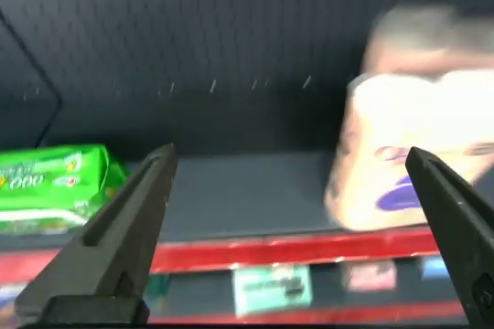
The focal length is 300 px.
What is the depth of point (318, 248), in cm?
37.7
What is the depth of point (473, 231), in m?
0.088
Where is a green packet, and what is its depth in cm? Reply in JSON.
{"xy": [47, 186], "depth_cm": 30.3}
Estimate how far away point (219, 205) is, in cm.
39.7
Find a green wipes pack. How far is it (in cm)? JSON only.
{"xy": [273, 288], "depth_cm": 65.6}
